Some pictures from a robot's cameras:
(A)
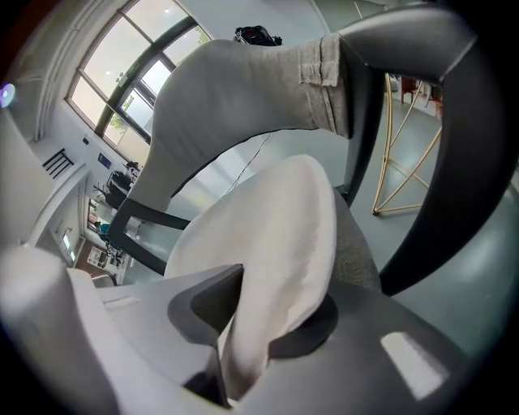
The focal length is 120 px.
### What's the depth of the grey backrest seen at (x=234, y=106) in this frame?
20.2 cm

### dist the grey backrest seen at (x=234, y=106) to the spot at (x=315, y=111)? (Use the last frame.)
16.3 cm

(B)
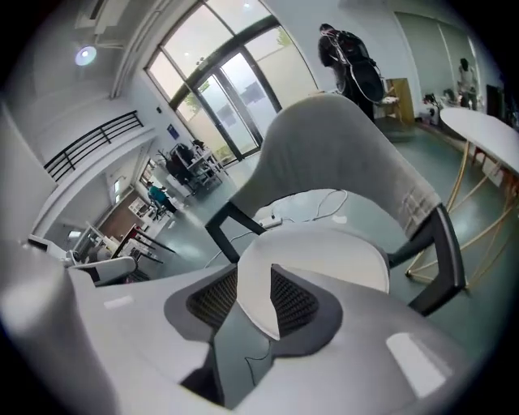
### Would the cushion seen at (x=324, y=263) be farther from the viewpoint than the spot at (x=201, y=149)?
No

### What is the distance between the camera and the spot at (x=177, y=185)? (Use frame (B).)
375.8 cm

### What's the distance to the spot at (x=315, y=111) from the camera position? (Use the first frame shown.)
12.3 cm

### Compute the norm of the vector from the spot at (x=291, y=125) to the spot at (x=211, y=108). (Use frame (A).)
18.1 cm

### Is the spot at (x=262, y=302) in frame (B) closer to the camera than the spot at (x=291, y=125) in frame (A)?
No

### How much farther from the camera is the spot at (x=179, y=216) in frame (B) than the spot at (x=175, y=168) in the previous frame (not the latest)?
250.7 cm

